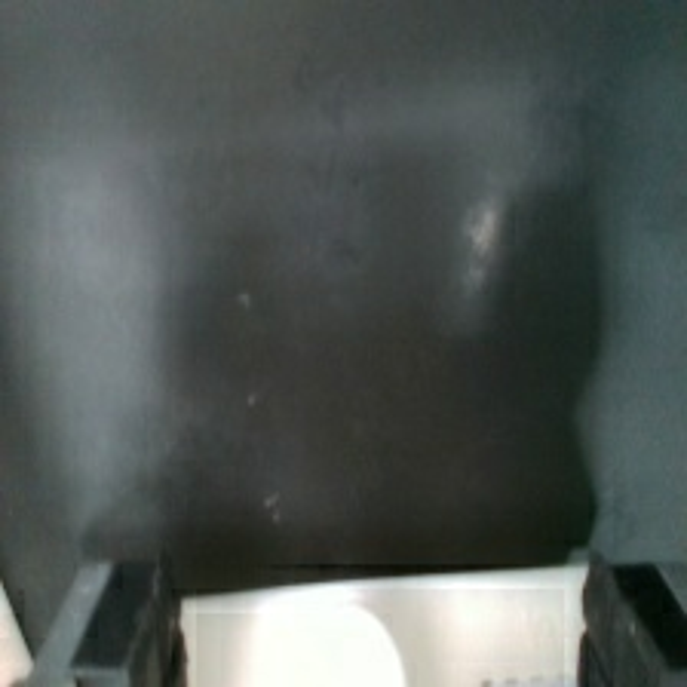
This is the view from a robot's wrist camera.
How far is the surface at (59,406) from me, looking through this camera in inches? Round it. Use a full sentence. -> The camera is separated from the surface at (59,406) by 3 inches.
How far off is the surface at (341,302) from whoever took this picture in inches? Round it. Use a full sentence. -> The range from the camera to the surface at (341,302) is 3 inches.
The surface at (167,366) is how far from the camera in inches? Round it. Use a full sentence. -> The distance from the camera to the surface at (167,366) is 3 inches.
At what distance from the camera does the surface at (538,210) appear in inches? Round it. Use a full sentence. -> In camera coordinates, the surface at (538,210) has a depth of 3 inches.
